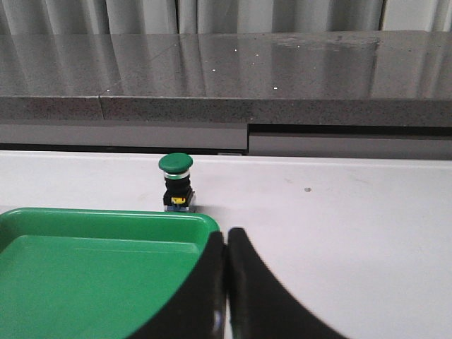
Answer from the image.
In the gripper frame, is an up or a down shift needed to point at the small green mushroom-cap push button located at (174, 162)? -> Go down.
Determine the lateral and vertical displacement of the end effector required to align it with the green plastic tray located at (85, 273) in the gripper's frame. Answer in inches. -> Go 5.5 inches to the left and 6.0 inches down.
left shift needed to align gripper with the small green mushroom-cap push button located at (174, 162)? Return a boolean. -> true
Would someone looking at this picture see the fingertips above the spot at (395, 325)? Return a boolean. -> True.
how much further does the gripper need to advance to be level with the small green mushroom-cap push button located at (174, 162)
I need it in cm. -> Approximately 25.9 centimetres.
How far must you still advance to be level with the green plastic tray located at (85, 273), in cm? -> 18.4 centimetres from the fingertips.
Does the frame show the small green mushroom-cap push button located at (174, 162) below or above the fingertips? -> In the frame, the small green mushroom-cap push button located at (174, 162) is above the fingertips.
